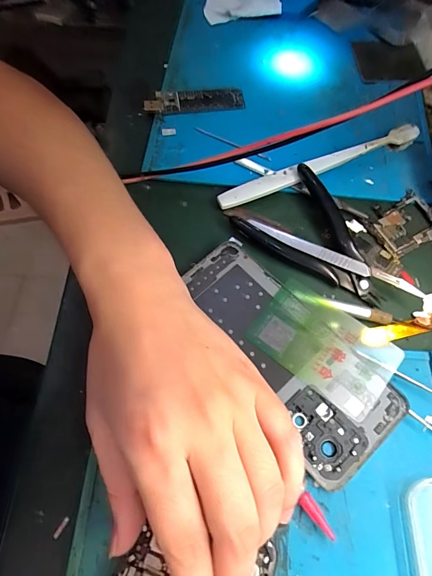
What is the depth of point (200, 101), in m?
0.32
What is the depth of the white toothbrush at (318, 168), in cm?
28.5
